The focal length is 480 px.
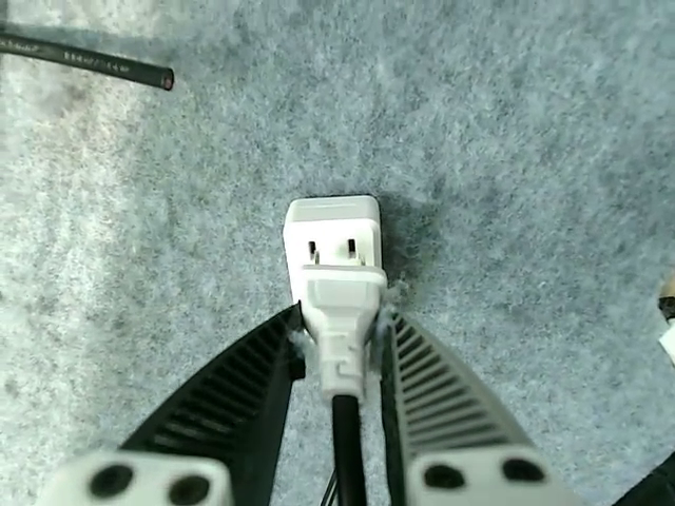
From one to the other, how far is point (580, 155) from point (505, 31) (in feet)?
0.151

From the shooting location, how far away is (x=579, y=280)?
17.1 centimetres

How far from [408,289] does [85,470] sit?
0.122 metres

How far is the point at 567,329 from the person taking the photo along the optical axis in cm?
18.1

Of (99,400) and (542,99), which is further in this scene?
(99,400)

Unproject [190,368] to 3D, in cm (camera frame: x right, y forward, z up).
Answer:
(-6.0, 19.3, -4.6)

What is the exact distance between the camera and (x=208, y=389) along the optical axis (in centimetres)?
9.6

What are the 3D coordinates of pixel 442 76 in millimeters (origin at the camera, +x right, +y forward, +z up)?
(31, 140, 52)

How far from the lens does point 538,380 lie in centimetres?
19.2

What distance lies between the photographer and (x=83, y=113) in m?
0.147

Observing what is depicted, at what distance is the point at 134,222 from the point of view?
0.536ft

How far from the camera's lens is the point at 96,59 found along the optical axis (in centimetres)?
11.9

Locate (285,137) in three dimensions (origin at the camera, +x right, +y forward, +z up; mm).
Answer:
(-16, 149, 36)

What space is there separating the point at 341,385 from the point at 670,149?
0.416 ft

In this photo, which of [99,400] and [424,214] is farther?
[99,400]

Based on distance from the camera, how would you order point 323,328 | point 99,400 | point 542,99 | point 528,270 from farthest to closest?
point 99,400
point 528,270
point 542,99
point 323,328

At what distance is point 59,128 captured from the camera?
0.490 feet

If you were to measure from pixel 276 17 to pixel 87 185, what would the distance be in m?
0.082

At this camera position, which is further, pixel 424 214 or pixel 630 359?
pixel 630 359

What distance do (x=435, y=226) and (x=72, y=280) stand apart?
0.133 m

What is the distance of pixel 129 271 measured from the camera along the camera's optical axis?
172mm

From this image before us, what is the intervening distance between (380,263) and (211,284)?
0.066 m

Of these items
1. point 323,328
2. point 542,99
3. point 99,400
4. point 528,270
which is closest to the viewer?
point 323,328
